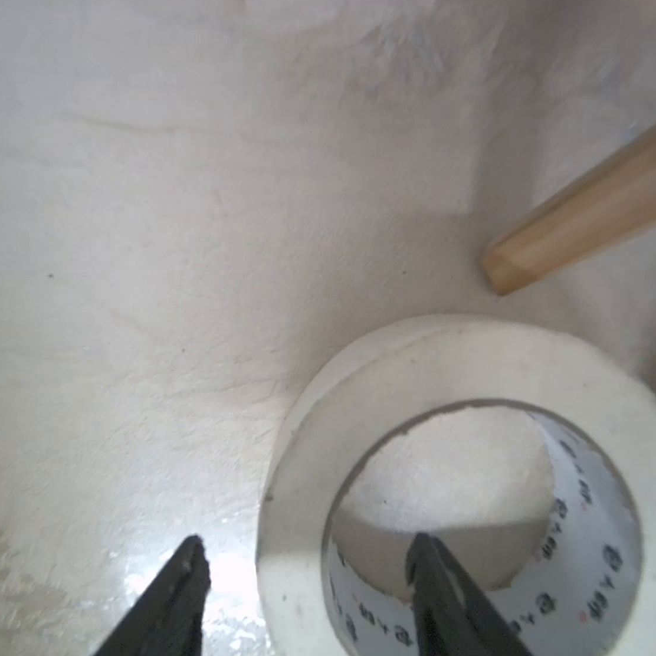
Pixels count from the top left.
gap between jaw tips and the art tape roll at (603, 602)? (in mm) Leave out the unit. 81
